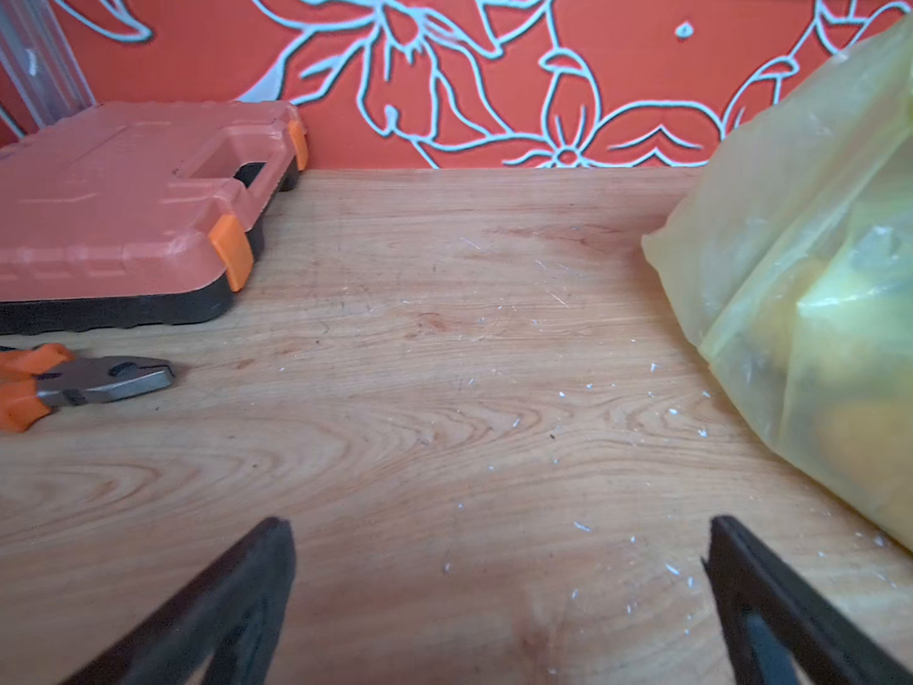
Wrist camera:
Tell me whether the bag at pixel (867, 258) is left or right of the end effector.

right

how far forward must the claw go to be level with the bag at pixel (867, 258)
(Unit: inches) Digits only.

3.7

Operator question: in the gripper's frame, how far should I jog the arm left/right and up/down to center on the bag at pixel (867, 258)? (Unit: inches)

right 5.8; up 1.0

